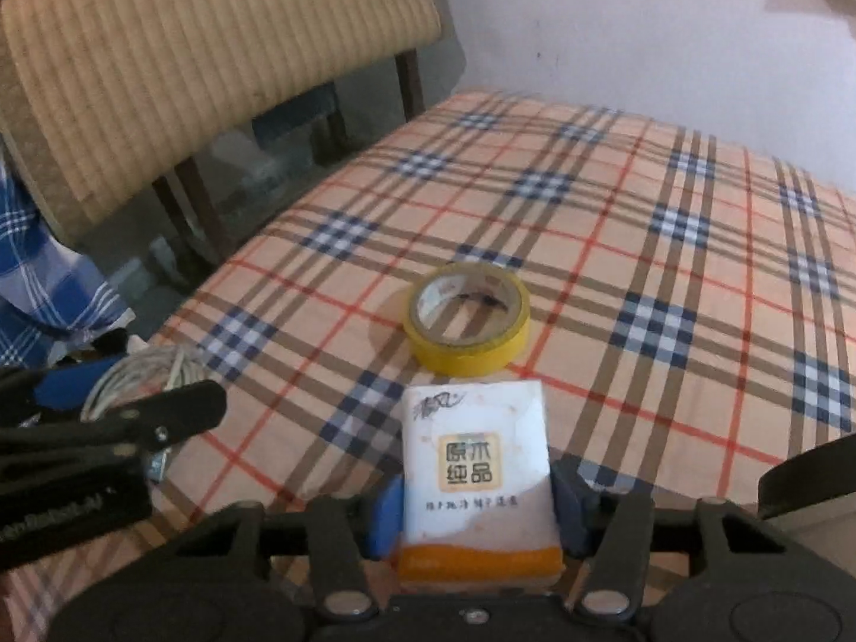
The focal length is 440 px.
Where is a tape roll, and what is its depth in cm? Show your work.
Position in the image: (482, 355)
Edges: (405, 317), (529, 322)
Apparent span = √((529 − 405)² + (322 − 317)²) = 124 px
Real span ≈ 5.7 cm
Depth = focal length × real span ÷ apparent span = 440 × 5.7 ÷ 124 = 20.2 cm
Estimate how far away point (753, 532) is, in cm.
6.9
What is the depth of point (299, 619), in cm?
5.0
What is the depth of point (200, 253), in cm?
84.5
